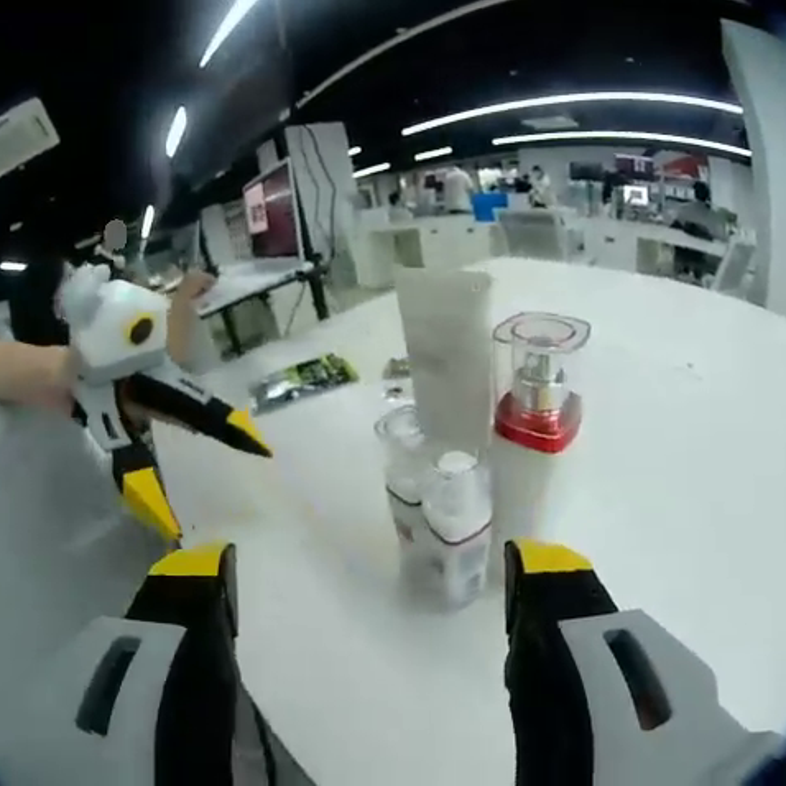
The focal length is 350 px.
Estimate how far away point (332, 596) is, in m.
0.213
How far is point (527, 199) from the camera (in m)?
2.566
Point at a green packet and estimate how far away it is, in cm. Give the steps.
Position in the image: (308, 379)
Edge pixels: (252, 398), (349, 364)
Apparent span = √((349 − 252)² + (398 − 364)²) = 103 px
Actual span ≈ 15.6 cm
Depth = focal length × actual span / apparent span = 350 × 15.6 / 103 = 53.0 cm
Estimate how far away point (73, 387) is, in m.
0.193
